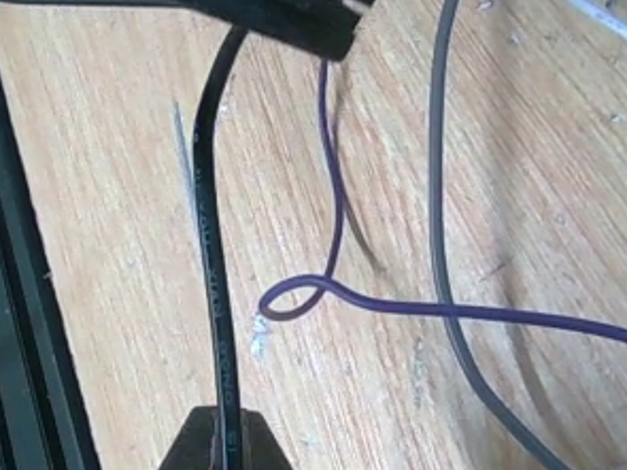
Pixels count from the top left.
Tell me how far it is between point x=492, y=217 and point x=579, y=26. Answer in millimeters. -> 39 millimeters.
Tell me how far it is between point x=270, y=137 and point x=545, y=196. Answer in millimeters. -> 79 millimeters.
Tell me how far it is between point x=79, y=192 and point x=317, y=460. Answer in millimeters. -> 136 millimeters.
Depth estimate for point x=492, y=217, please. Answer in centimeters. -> 17.0 centimeters.
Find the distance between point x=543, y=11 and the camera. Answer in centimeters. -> 17.1 centimeters.
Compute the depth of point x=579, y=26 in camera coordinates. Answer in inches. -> 6.5 inches.
